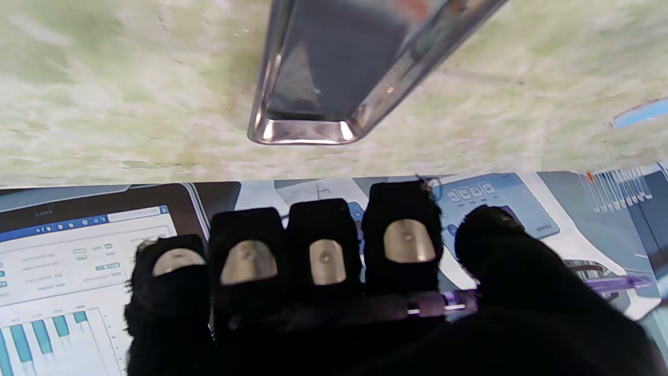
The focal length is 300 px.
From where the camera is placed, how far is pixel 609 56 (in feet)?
0.834

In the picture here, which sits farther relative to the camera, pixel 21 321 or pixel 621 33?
pixel 21 321

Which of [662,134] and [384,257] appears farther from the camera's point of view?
[662,134]

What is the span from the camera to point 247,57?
0.631ft

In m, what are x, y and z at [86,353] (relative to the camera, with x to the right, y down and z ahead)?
(-0.334, 0.224, 0.385)

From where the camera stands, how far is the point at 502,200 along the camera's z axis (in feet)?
2.219

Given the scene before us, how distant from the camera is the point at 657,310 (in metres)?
0.740

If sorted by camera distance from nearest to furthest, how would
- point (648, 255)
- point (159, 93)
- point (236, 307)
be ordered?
point (236, 307), point (159, 93), point (648, 255)

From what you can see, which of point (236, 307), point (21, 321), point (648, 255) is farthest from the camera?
point (648, 255)

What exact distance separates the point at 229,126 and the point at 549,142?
0.482 meters

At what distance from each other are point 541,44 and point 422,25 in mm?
109

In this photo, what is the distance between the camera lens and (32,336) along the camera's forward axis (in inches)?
14.74

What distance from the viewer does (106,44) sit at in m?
0.165

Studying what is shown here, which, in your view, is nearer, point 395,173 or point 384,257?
point 384,257

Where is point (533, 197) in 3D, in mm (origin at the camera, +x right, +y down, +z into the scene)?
(477, 24, 715)

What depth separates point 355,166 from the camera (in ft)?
1.480

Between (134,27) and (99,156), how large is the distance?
0.202 metres

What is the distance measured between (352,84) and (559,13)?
143 mm

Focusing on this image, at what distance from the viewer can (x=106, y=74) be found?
0.188 meters

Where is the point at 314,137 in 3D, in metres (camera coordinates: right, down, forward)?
(-0.019, -0.048, 0.286)

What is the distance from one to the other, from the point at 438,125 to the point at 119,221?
472 millimetres

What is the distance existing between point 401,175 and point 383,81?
1.061 feet

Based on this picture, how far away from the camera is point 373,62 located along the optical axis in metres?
0.216
